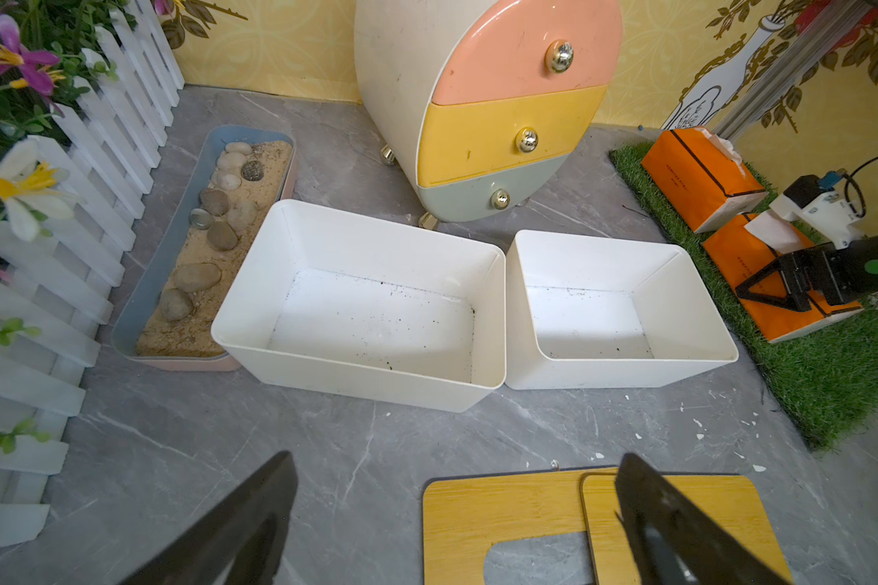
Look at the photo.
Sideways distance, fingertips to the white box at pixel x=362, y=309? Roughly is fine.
I need to move sideways to line up with the white box at pixel x=362, y=309, and the move is 4 inches to the left.
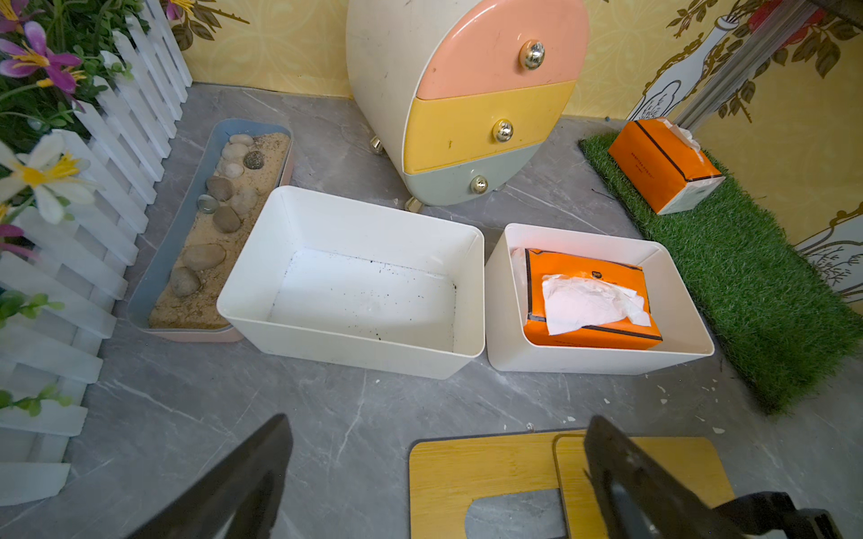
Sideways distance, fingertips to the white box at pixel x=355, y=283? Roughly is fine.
I need to move sideways to line up with the white box at pixel x=355, y=283, and the move is 4 inches to the left.
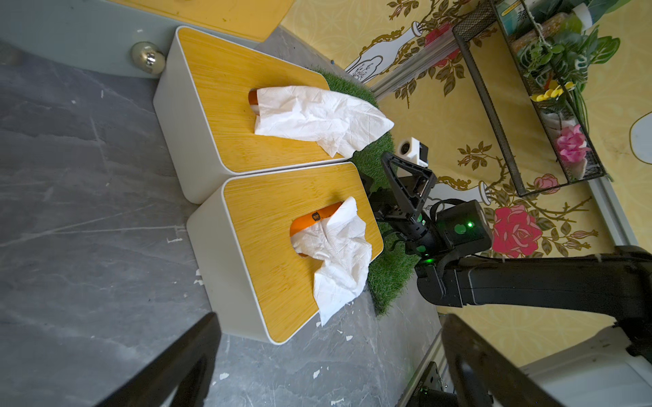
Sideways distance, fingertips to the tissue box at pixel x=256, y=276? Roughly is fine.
I need to move sideways to line up with the tissue box at pixel x=256, y=276, and the move is 2 inches to the left.
